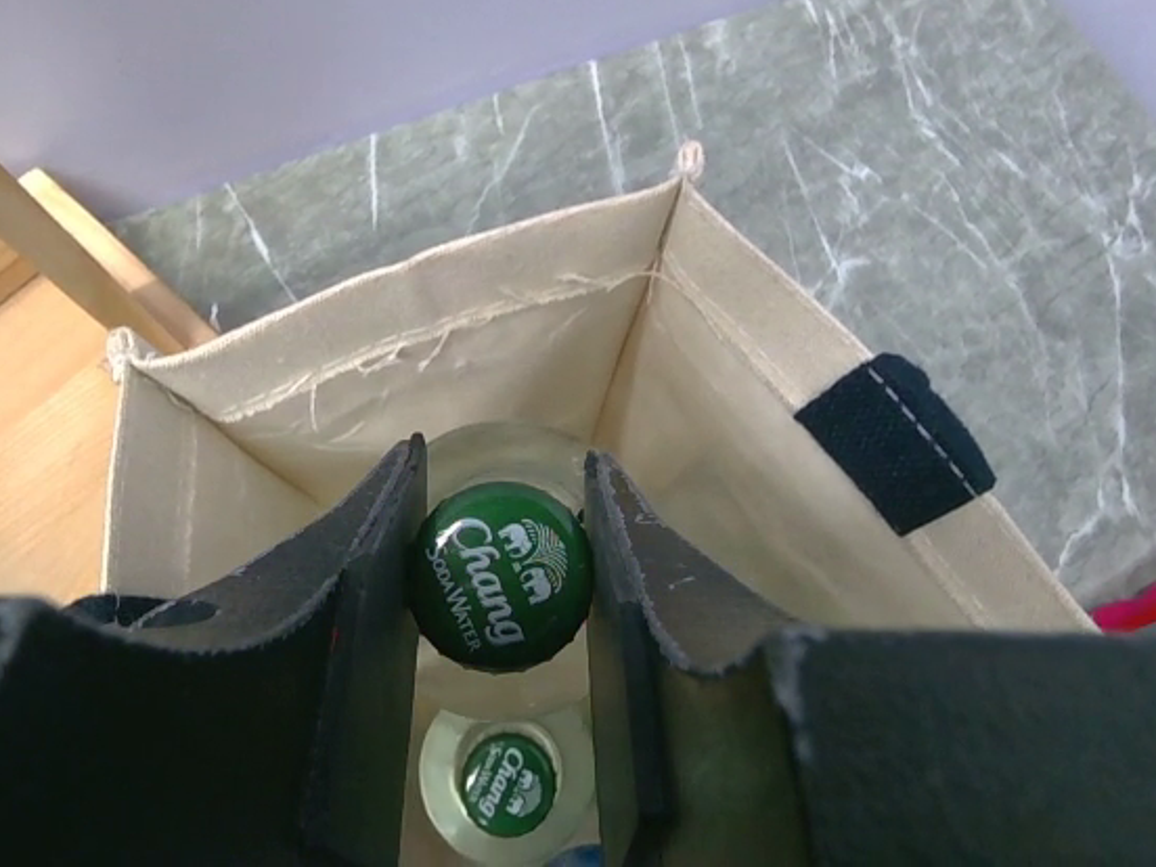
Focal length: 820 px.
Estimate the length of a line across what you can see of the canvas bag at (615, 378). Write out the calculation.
Real size ~ 17.9 cm
Edges: (111, 357), (929, 392)
Size in pixels = sqrt((929 - 111)**2 + (392 - 357)**2) = 819 px
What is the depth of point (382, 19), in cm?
43.6
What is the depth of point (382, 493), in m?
0.115
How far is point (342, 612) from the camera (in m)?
0.076
